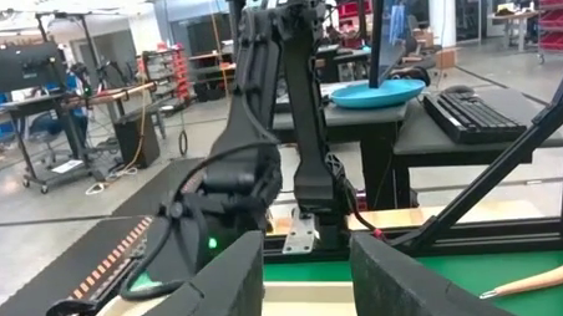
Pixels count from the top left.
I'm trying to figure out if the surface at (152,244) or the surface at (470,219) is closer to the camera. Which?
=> the surface at (152,244)
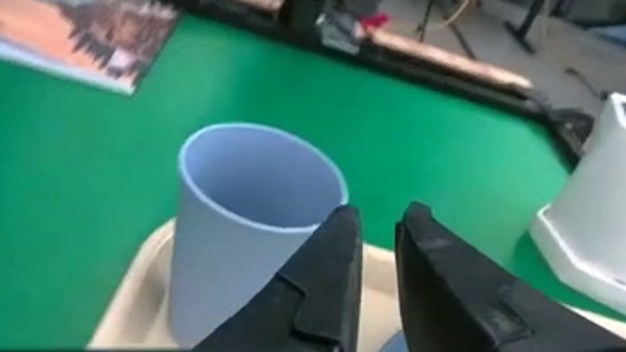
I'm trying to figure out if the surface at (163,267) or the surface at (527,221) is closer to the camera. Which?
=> the surface at (163,267)
